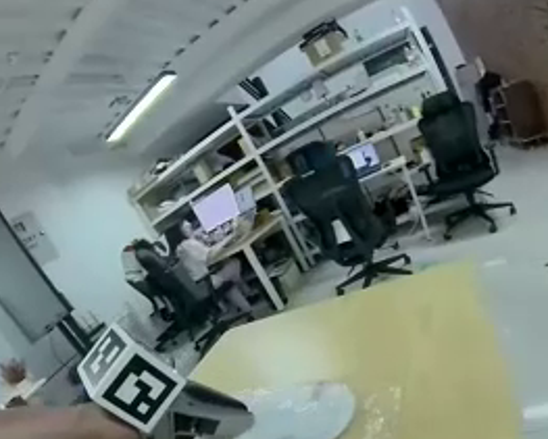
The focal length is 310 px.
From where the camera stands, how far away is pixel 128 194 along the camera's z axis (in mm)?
4225

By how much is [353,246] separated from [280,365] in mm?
1656

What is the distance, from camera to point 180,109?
4.138 m

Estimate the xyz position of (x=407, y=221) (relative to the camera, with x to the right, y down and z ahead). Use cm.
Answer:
(138.0, -2.3, 319.7)

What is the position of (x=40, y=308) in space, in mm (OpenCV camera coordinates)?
(-1177, 375, 1353)

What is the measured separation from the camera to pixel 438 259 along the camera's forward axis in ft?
7.185

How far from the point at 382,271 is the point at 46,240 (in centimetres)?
324.9

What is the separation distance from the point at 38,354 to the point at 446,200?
13.381 ft

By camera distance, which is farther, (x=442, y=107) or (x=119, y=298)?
(x=119, y=298)

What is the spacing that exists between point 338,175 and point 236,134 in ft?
7.447

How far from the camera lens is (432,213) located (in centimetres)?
319.2

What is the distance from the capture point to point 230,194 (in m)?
3.315

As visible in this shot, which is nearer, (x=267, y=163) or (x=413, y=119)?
(x=413, y=119)

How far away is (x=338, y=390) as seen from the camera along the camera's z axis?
14.25 inches

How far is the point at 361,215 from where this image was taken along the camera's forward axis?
79.71 inches

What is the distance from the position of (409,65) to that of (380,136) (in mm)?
698

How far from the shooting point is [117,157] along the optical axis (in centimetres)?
439.5

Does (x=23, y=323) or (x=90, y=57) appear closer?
(x=23, y=323)

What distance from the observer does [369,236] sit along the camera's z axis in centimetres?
201.0

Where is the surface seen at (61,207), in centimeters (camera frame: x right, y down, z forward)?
(-236.8, -25.4, 330.4)

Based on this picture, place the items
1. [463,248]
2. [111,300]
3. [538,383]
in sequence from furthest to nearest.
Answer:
[111,300]
[463,248]
[538,383]

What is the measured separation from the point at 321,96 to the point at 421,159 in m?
1.253

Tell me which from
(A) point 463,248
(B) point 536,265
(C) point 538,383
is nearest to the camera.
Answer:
(C) point 538,383
